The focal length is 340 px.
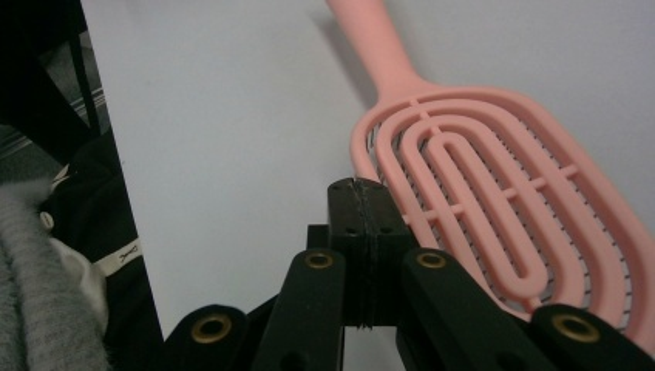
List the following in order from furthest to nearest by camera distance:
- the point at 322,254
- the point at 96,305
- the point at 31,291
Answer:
the point at 96,305 → the point at 31,291 → the point at 322,254

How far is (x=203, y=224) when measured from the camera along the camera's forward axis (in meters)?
0.159

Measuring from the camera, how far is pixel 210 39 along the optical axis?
22.6 cm

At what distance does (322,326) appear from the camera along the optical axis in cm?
5.3

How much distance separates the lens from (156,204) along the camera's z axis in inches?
6.69

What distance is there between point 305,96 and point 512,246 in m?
0.133

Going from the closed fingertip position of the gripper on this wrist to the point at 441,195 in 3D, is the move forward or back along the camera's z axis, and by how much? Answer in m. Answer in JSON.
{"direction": "back", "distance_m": 0.019}

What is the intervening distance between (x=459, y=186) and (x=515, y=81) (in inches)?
4.10

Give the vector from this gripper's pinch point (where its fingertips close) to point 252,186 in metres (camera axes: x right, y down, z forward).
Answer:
(-0.045, -0.006, 0.052)

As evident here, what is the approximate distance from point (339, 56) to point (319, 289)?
16.4 cm

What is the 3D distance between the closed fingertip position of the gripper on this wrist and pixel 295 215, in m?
0.047

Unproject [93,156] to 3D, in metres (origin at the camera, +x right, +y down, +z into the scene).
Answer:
(-0.214, -0.026, 0.305)

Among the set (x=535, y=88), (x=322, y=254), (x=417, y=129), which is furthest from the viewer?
(x=535, y=88)

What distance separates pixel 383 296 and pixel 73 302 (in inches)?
9.25

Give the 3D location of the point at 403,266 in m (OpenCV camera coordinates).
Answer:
(0.016, 0.017, 0.069)

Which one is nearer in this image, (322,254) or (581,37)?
(322,254)

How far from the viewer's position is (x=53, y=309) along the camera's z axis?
209mm

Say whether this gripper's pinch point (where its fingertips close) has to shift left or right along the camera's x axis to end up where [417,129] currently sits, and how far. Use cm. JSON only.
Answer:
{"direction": "right", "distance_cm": 2.0}

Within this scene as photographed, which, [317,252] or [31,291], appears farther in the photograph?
[31,291]

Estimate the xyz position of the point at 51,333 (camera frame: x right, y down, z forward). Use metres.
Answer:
(-0.168, 0.090, 0.203)

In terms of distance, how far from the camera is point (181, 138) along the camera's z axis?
0.188m

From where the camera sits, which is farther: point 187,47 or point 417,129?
point 187,47

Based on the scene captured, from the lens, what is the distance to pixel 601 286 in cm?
7.8

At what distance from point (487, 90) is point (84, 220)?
0.951ft

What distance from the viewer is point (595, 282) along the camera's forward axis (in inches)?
3.12

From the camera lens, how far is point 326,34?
207mm

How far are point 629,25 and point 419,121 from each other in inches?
5.68
